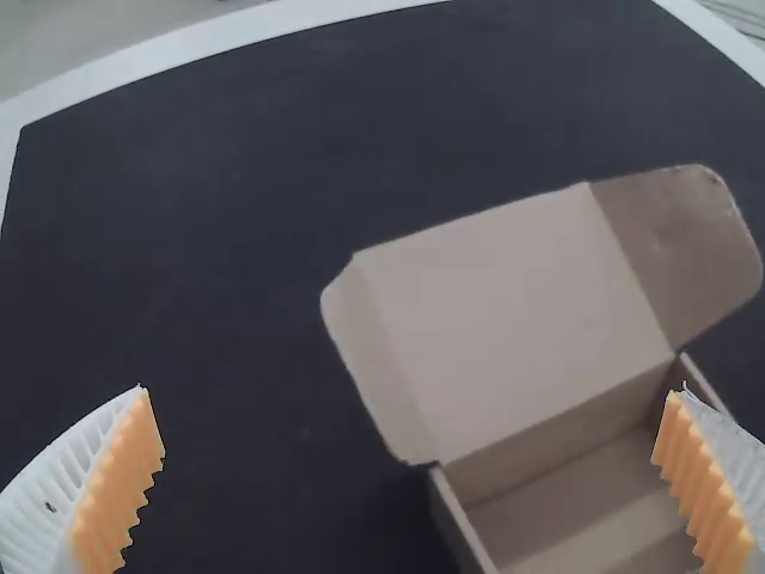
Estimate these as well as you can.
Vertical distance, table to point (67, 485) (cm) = 31.1
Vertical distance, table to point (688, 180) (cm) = 17.9
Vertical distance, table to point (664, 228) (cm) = 14.8
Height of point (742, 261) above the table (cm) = 16.6
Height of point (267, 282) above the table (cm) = 0.0
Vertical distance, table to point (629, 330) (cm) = 10.1
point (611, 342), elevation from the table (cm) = 10.0
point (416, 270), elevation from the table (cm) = 13.3
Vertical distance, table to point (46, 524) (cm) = 31.6
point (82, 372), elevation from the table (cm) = 0.0
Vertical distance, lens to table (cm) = 40.8
